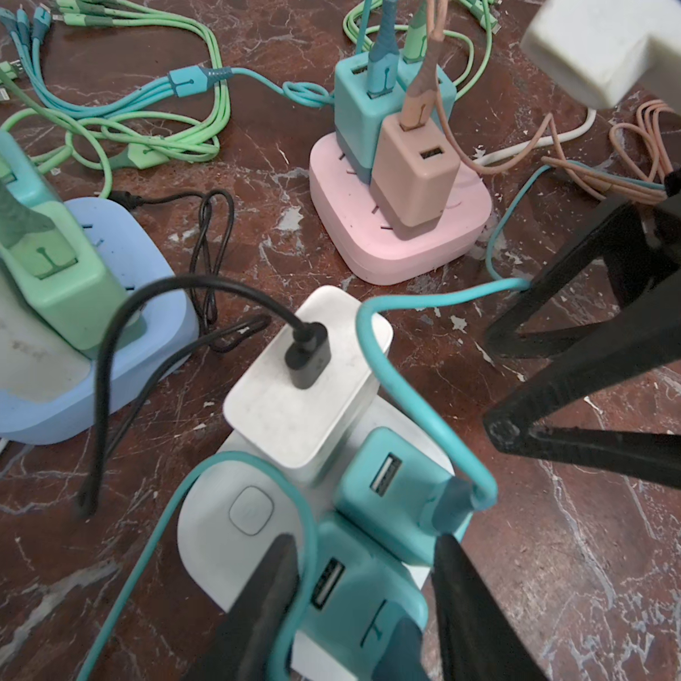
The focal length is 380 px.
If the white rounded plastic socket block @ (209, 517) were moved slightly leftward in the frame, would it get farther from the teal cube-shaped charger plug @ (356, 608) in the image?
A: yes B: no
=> A
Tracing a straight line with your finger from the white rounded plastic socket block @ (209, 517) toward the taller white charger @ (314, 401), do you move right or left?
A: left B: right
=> B
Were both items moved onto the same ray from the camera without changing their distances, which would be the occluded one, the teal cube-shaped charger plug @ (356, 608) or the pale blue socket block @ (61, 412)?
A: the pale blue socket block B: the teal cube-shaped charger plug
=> A
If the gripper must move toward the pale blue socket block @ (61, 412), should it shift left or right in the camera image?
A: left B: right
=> A
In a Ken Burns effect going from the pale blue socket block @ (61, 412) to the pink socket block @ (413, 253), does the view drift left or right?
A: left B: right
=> B
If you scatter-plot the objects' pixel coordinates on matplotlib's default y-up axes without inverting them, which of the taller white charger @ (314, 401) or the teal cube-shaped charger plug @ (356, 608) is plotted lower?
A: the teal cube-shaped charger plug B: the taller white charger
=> B
